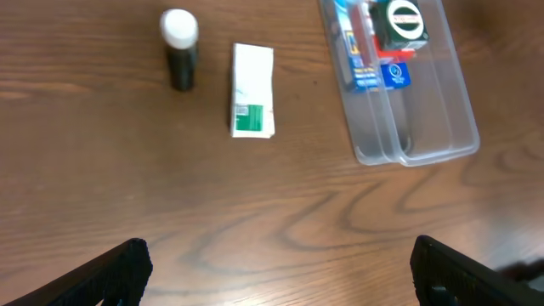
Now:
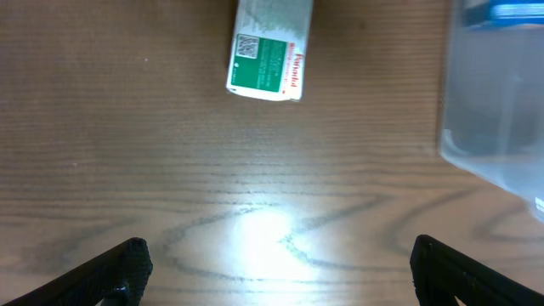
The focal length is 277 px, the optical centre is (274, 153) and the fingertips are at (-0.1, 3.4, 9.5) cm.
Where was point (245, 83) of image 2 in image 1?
[243, 128]
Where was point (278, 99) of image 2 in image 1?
[262, 136]
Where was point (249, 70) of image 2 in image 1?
[244, 121]
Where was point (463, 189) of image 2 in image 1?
[379, 181]
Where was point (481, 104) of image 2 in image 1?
[369, 130]
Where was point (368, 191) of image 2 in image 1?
[324, 190]
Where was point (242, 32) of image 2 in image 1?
[237, 102]
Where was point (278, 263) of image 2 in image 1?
[276, 253]
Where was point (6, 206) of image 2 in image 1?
[72, 238]
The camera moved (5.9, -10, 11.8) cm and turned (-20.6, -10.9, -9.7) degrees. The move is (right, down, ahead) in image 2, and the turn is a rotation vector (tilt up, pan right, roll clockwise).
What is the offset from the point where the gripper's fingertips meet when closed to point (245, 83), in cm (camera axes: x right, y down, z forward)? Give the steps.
In image 1: (243, 128)
Lens distortion: small
Corrected for the turn = (243, 128) rotated by (20.6, 10.9, 9.7) degrees = (310, 19)
Parallax in x = 310 - 245 = 65 px
Pixels from centre = 310 - 274 = 36 px
Depth = (focal length * move right - pixels from centre * move ahead) / parallax = (277 * 5.9 - 36 * 11.8) / 65 = (1634.3 - 424.8) / 65 = 1209.5 / 65 = 18.6 cm
Right of the camera = (x - centre x) * depth / focal length = (245 - 274) * 18.6 / 277 = -1.9 cm
Down from the camera = (y - centre y) * depth / focal length = (83 - 153) * 18.6 / 277 = -4.7 cm
Offset = (right, down, depth) - fingertips = (-1.9, -4.7, 18.6) - (-0.1, 3.4, 9.5) = (-1.8, -8.1, 9.1) cm
Is that point where the fingertips would close? no
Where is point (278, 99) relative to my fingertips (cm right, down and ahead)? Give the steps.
In image 1: (262, 136)
Lens distortion: small
Corrected for the turn = (262, 136) rotated by (20.6, 10.9, 9.7) degrees = (329, 31)
Parallax in y = 31 - 99 = -68 px
Pixels from centre = 31 - 153 = -122 px
Depth = (focal length * move down - pixels from centre * move ahead) / parallax = (277 * (-10) - (-122) * 11.8) / (-68) = (-2770 - (-1439.6)) / (-68) = -1330.4 / (-68) = 19.6 cm
Right of the camera = (x - centre x) * depth / focal length = (278 - 274) * 19.6 / 277 = 0.3 cm
Down from the camera = (y - centre y) * depth / focal length = (99 - 153) * 19.6 / 277 = -3.8 cm
Offset = (right, down, depth) - fingertips = (0.3, -3.8, 19.6) - (-0.1, 3.4, 9.5) = (0.4, -7.2, 10.1) cm
Is that point where the fingertips would close? no
